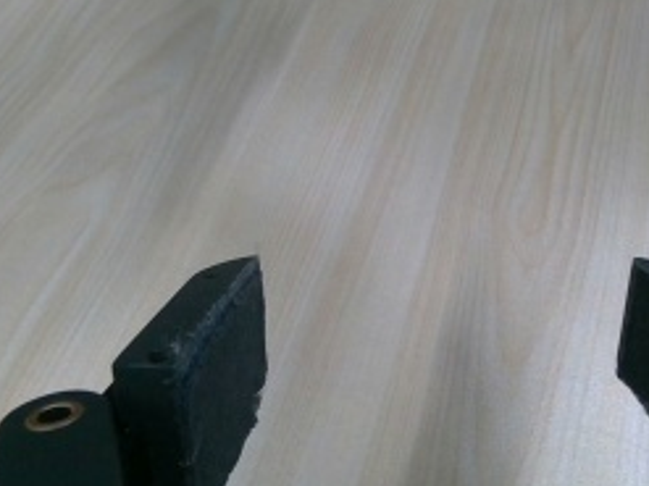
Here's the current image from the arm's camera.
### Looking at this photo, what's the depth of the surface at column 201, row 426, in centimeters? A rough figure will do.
roughly 8 centimeters

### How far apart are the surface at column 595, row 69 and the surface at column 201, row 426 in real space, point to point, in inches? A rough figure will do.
roughly 9 inches

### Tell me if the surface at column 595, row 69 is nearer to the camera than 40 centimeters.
yes

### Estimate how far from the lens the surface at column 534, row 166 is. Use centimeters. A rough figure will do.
roughly 22 centimeters

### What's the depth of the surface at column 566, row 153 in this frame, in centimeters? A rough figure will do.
roughly 22 centimeters

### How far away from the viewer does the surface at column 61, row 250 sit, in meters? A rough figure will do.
roughly 0.22 meters

